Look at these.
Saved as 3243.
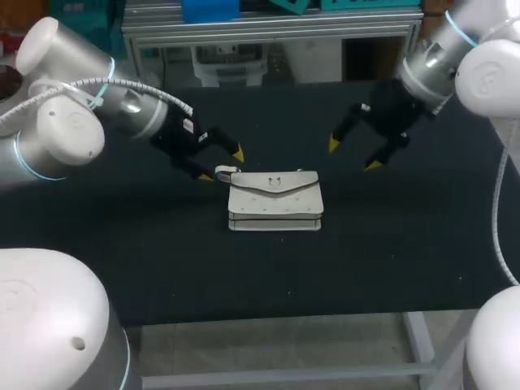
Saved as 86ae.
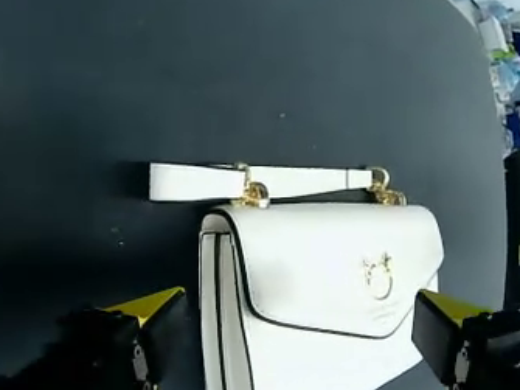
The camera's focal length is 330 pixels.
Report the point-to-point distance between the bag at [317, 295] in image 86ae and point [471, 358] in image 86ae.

The distance is about 120 millimeters.

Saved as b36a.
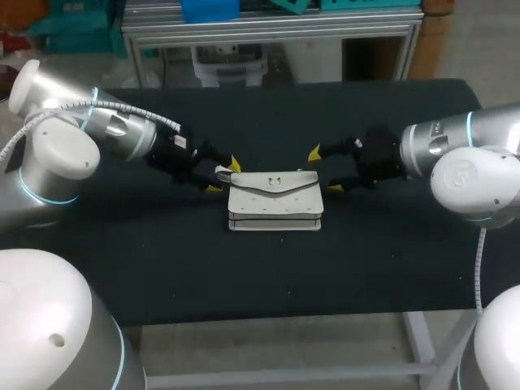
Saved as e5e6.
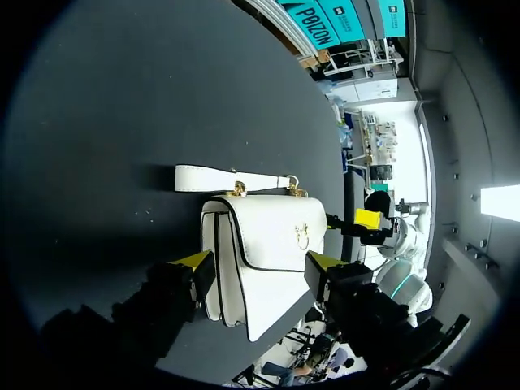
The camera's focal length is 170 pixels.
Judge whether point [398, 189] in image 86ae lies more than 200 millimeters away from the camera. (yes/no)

Yes

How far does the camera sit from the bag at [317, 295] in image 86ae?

That's 181 millimeters.

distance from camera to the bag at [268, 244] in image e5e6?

Around 153 millimeters.

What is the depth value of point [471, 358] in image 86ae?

Point [471, 358] in image 86ae sits about 64 millimeters away.

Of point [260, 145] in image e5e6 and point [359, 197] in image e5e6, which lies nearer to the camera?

Looks like point [260, 145] in image e5e6.

